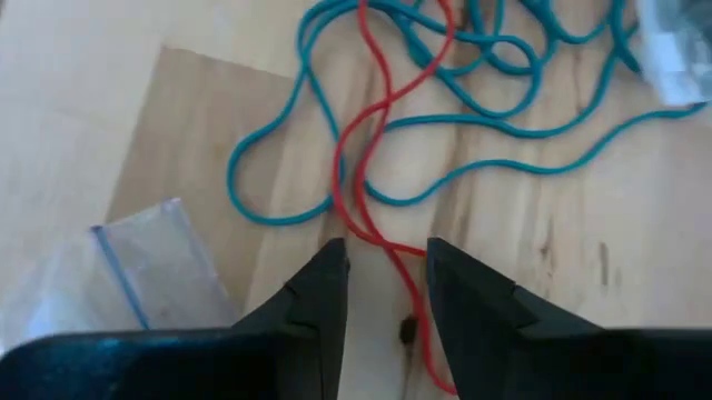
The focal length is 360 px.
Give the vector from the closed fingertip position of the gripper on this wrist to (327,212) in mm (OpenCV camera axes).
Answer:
(-19, -14, 3)

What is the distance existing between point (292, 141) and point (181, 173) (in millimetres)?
34

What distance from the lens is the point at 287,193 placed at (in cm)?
11.1

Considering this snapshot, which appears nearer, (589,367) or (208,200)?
(589,367)

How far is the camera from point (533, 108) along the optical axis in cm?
12.8

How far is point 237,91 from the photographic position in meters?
0.112

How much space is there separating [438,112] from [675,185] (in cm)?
9.5

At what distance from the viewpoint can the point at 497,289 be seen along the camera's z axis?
0.074m

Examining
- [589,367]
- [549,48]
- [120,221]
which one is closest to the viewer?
[589,367]

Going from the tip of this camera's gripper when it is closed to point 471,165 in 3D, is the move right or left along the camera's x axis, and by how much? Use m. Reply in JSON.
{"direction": "right", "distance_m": 0.028}

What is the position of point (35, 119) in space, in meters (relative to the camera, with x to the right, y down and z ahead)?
(-0.091, -0.023, 0.102)

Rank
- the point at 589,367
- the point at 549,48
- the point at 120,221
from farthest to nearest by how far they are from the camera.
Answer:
the point at 549,48, the point at 120,221, the point at 589,367

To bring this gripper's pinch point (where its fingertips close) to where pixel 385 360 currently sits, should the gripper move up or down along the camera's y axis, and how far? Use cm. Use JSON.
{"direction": "down", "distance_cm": 3.1}

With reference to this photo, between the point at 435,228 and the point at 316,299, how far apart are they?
60 mm

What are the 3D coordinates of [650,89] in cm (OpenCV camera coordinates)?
(11.2, -4.2, 13.6)

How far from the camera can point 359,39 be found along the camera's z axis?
12.0cm

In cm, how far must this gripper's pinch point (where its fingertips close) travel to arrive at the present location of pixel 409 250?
0.9

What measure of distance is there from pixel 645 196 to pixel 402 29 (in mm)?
107

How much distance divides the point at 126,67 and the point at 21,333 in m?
0.079

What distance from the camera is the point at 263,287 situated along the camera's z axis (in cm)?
10.6

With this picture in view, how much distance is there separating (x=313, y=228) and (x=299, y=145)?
0.026 metres

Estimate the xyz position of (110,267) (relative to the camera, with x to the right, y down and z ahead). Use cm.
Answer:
(-6.9, 1.9, 10.0)

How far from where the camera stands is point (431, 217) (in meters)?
0.117

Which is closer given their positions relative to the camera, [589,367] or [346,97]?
[589,367]

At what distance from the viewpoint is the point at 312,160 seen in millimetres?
113

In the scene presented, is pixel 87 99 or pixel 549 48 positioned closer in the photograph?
pixel 87 99

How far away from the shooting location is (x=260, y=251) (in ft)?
0.353
